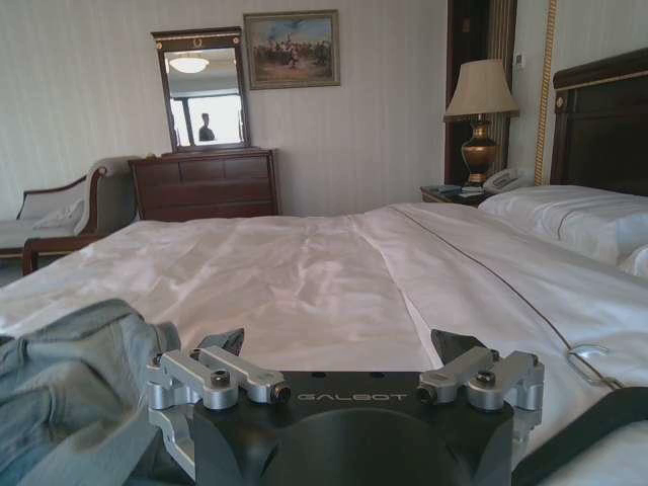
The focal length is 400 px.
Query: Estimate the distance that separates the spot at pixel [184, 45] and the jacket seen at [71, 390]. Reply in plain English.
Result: Close to 3.75 metres.
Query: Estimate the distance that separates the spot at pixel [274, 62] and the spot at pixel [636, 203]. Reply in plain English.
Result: Close to 3.02 metres.
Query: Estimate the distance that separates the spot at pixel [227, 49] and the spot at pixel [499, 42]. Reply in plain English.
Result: Close to 2.20 metres.
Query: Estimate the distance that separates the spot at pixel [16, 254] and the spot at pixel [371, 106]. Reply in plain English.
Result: Close to 3.23 metres.
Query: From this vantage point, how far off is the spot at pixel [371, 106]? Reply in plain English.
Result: Its depth is about 3.66 metres.
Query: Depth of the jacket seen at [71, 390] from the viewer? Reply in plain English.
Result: 0.31 metres from the camera.
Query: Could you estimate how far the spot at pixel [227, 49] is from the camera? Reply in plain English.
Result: 3.45 metres.
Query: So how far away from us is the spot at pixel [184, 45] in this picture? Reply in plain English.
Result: It's 3.42 metres away.
